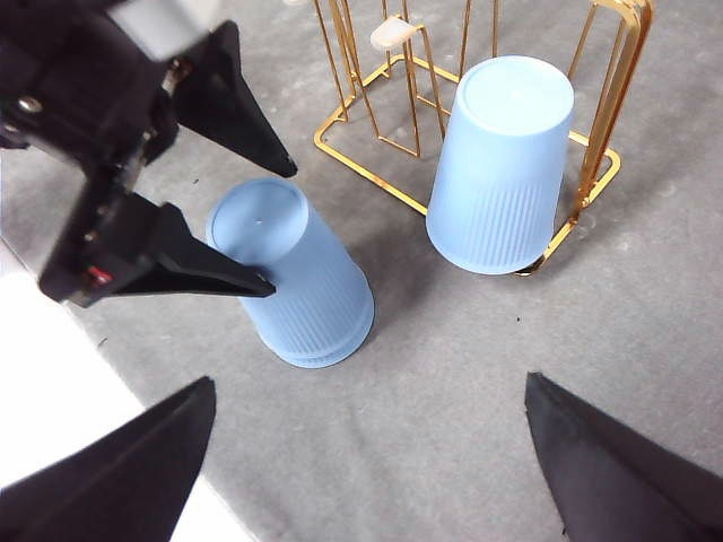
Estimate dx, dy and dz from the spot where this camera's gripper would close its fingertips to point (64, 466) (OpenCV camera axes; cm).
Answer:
(-5.0, 0.2, -4.1)

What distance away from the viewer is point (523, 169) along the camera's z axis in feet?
0.824

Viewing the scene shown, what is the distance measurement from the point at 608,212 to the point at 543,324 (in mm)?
101

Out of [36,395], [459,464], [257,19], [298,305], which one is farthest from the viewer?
[257,19]

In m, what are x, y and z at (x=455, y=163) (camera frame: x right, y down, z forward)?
(0.045, -0.056, 0.268)

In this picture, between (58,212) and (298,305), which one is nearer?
(298,305)

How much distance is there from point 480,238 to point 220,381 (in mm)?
210

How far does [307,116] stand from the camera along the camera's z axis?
0.472 meters

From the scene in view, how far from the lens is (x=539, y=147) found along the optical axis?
0.242 meters

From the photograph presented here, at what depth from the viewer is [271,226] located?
26.2cm

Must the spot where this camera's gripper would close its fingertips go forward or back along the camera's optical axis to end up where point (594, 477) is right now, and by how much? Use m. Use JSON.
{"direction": "back", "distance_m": 0.032}

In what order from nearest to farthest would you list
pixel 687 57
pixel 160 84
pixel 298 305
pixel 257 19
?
pixel 160 84
pixel 298 305
pixel 687 57
pixel 257 19

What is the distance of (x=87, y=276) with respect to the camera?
195 millimetres

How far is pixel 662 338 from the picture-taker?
12.85 inches

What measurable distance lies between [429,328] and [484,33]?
300mm

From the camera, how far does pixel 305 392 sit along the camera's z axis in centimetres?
35.1

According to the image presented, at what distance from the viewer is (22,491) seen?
7.5 centimetres

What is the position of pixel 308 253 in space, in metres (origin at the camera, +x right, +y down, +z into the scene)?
(-0.033, -0.008, 0.269)

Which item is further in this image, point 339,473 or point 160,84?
point 339,473

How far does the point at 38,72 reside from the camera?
172mm

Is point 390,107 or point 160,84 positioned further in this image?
point 390,107

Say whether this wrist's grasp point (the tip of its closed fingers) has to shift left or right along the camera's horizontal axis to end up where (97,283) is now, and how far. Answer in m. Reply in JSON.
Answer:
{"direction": "left", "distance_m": 0.107}

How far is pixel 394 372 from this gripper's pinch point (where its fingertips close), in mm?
227

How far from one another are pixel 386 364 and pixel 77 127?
23.4 cm

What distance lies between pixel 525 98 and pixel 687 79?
0.857 feet

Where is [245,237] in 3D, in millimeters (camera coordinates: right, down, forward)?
(-64, -16, 262)

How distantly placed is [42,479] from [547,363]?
30.4cm
